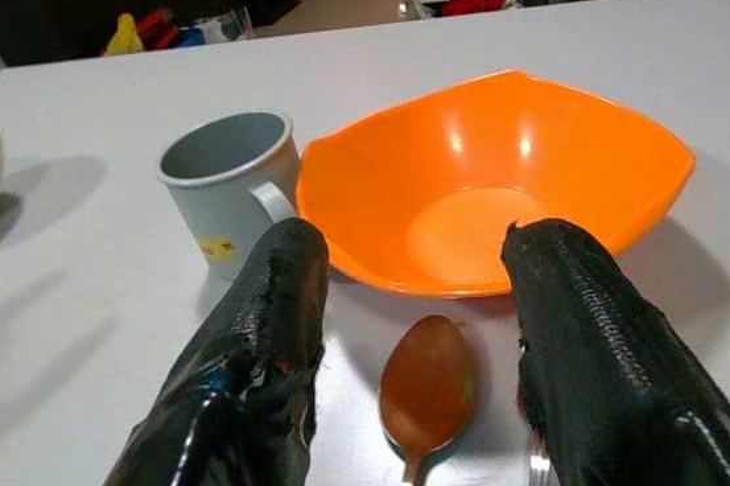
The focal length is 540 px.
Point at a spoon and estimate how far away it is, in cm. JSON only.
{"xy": [428, 387], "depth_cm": 23.2}
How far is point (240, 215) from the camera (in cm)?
28.9
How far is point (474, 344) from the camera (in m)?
0.25
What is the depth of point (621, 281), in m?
0.07
